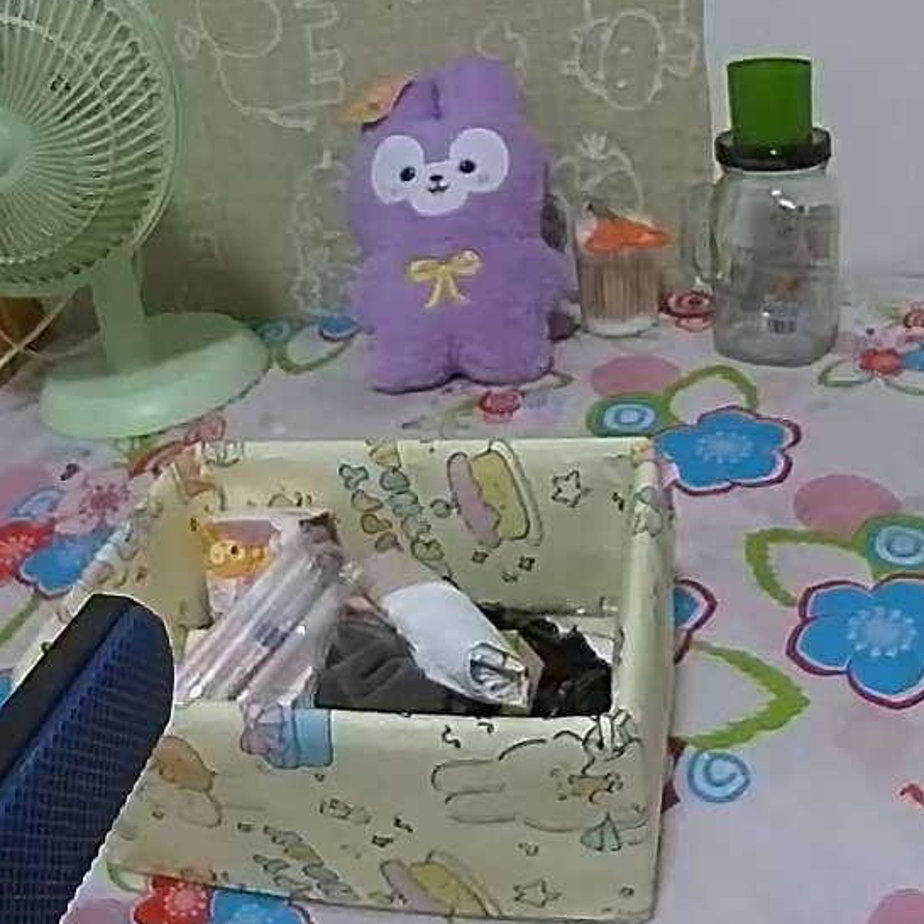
If you cut out the green desk fan at [11, 93] and the purple plush toy at [461, 285] and pasted them in a row keeping their left-to-right order, which would be leftmost, the green desk fan at [11, 93] or the purple plush toy at [461, 285]? Answer: The green desk fan
If this photo were printed on thin paper and held up to a light, would the purple plush toy at [461, 285] look to the right or left of the green desk fan at [11, 93] when seen from the back? Answer: Left
If the image were mistakenly rotated a full 360 degrees, which side of centre would the green lid at [772, 93] land on, left or right? Answer: Right
Which side of the image, right or left, is nearer to the green lid at [772, 93]? Answer: Right
If each object's y is its pixel distance from the top edge of the image, which is farther from zero, the green lid at [772, 93] or the purple plush toy at [461, 285]? Answer: The purple plush toy
